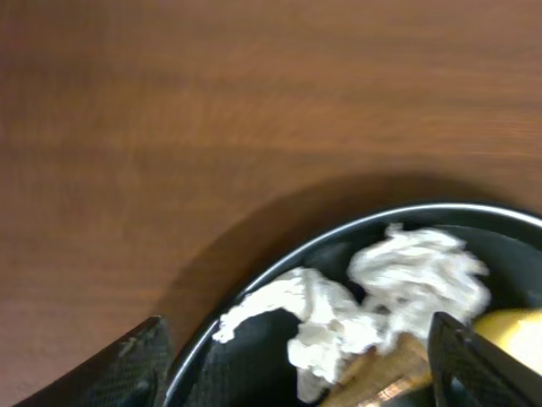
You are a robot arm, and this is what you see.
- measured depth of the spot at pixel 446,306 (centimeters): 18.9
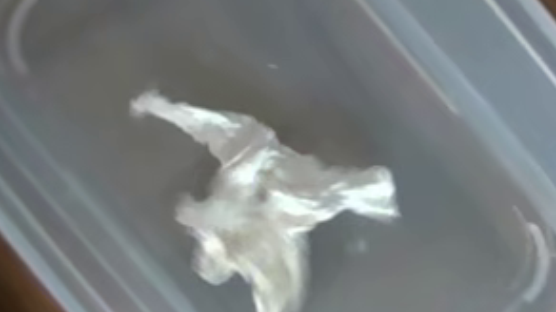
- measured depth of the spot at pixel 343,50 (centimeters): 31.2
